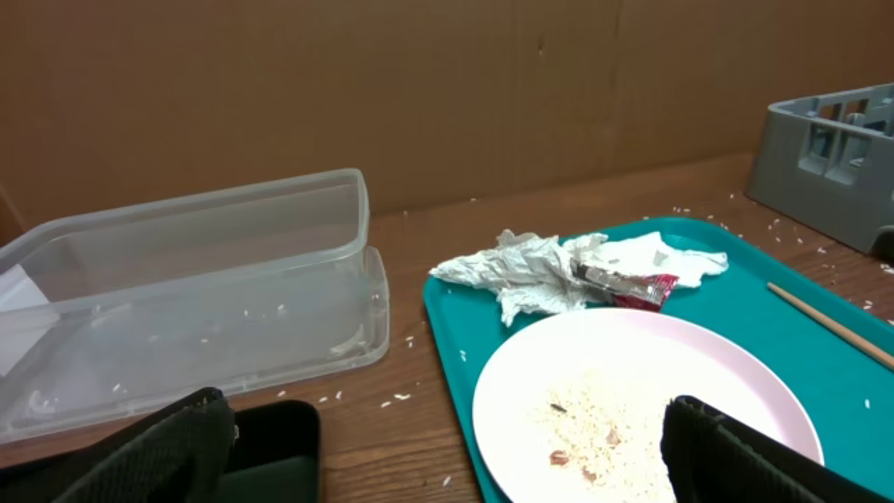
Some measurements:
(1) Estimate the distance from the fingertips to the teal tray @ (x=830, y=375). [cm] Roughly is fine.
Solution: 33 cm
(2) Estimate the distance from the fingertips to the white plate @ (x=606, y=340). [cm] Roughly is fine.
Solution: 26 cm
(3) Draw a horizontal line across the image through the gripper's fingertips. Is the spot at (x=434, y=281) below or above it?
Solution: above
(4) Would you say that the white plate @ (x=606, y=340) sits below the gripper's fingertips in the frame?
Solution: no
